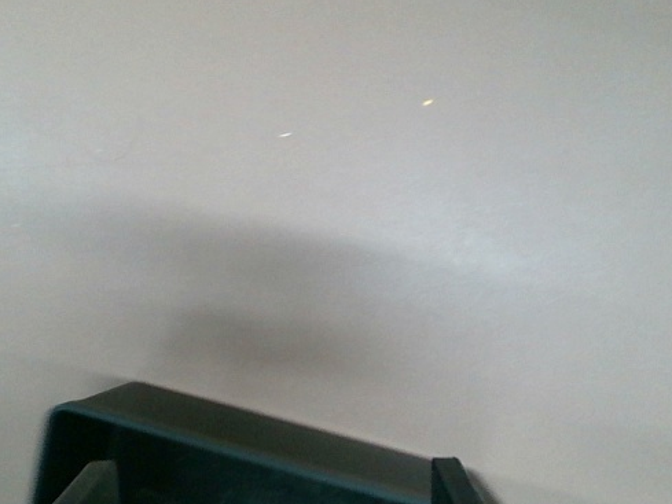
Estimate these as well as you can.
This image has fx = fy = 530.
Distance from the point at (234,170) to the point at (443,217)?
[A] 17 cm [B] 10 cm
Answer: A
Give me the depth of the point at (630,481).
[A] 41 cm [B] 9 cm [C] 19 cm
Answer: A
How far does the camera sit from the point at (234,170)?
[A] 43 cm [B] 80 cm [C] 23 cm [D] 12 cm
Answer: A
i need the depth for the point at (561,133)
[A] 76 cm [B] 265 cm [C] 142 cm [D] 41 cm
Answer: D
